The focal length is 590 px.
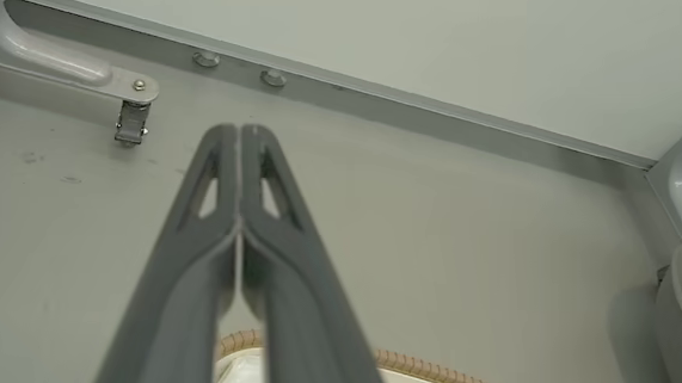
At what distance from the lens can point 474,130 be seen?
3.108 feet

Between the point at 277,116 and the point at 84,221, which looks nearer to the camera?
the point at 84,221

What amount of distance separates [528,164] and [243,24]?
0.483 meters

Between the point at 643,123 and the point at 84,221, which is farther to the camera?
the point at 643,123

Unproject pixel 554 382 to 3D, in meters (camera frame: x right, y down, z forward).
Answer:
(0.220, 0.198, 0.697)

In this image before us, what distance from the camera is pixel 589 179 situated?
971 millimetres

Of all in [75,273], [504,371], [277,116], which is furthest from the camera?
[277,116]

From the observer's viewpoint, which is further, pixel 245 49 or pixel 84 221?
pixel 245 49

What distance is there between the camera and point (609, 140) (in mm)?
887

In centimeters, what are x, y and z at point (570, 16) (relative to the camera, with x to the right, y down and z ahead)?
(26.9, -21.0, 73.0)

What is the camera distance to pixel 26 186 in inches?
22.78

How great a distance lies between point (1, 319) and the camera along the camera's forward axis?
1.615 ft

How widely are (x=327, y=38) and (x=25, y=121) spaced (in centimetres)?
38.5

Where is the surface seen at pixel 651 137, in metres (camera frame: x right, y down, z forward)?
(0.420, -0.078, 0.887)

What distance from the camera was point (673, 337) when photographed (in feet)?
2.270

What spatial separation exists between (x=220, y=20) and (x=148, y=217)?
0.266 m

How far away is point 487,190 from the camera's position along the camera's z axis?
86.2cm

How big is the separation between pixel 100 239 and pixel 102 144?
0.131 meters

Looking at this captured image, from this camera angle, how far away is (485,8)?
715 millimetres

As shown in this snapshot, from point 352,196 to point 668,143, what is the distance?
461mm

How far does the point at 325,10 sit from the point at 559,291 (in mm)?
445

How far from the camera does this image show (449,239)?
0.776 meters

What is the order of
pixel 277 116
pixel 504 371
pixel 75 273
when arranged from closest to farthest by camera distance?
pixel 75 273
pixel 504 371
pixel 277 116
